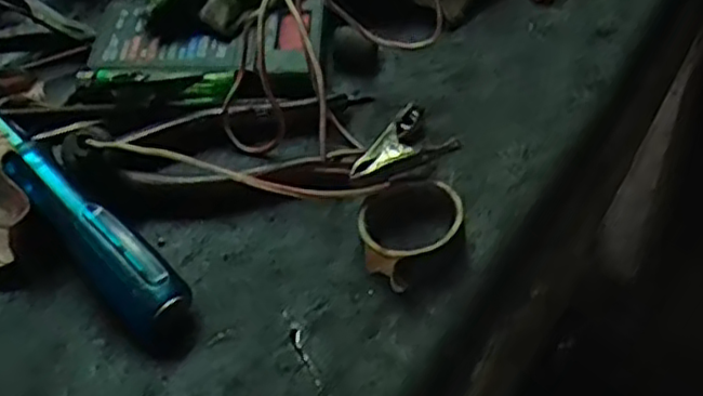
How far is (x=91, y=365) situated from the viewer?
0.293 meters

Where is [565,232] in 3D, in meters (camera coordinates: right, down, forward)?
(0.102, 0.016, 0.352)

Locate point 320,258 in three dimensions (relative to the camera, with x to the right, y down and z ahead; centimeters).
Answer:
(-1.3, 2.6, 31.3)

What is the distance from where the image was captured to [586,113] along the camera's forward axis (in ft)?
1.140

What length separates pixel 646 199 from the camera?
0.690 m

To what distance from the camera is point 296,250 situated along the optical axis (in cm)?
31.8

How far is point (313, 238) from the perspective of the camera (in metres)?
0.321

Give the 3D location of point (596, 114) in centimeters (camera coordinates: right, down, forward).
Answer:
(11.7, -4.0, 35.2)

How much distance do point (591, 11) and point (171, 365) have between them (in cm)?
28.4

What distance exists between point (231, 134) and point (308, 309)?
0.337 feet

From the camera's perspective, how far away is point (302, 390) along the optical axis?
0.896ft

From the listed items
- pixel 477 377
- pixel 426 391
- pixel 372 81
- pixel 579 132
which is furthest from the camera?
pixel 372 81

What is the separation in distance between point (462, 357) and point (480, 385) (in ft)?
0.066

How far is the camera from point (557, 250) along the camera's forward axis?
0.343 m

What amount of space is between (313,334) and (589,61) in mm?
200

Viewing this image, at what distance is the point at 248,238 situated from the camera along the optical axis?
32.5cm

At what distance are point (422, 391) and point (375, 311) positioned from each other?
1.43 inches

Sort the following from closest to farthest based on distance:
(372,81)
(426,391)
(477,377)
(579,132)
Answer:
(426,391) → (477,377) → (579,132) → (372,81)

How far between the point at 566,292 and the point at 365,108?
0.133 meters

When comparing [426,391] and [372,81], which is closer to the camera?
[426,391]

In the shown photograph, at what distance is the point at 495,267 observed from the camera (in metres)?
0.303

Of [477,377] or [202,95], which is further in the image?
[202,95]
